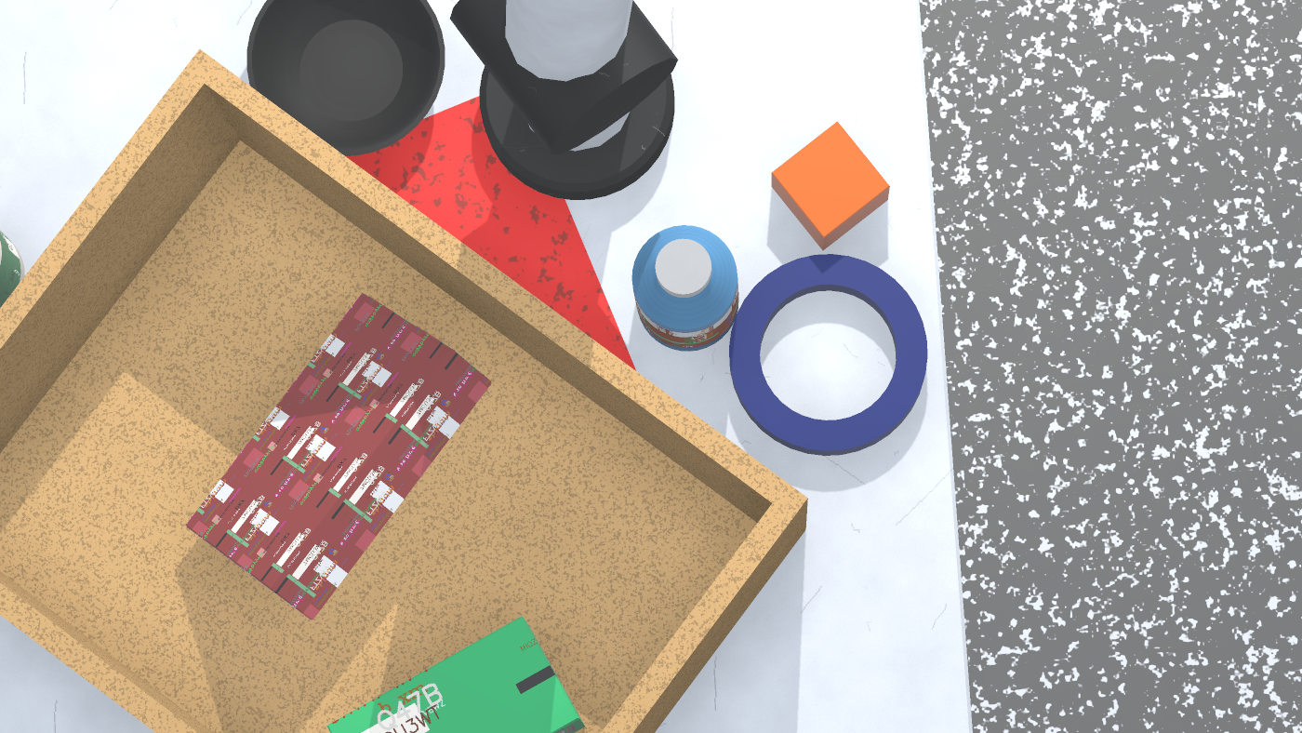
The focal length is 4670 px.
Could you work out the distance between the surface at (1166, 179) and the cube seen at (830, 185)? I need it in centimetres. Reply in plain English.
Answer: A straight line from the surface at (1166, 179) to the cube seen at (830, 185) would be 73 centimetres long.
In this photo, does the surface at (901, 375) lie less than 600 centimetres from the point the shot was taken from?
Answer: Yes
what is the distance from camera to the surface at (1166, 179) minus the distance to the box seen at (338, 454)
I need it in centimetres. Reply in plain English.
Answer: The surface at (1166, 179) is farther from the camera than the box seen at (338, 454) by 72 centimetres.
